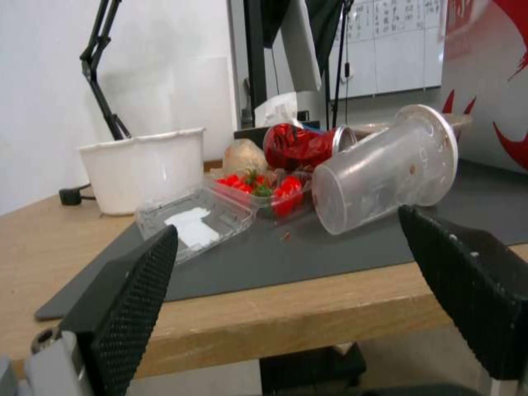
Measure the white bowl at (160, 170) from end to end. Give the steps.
Physical span ~ 18.0 cm
Edges: (91, 182), (202, 163)
Span in pixels = sqrt((202 - 91)**2 + (182 - 163)**2) = 113 px
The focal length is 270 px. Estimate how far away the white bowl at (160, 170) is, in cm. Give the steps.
Depth = focal length * physical span / span in pixels = 270 * 18.0 / 113 = 43.0 cm
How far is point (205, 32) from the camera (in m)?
0.740
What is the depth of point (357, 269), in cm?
21.3
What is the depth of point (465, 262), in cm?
8.1
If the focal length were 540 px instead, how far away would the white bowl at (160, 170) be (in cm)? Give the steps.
Depth = focal length * physical span / span in pixels = 540 * 18.0 / 113 = 86.0 cm
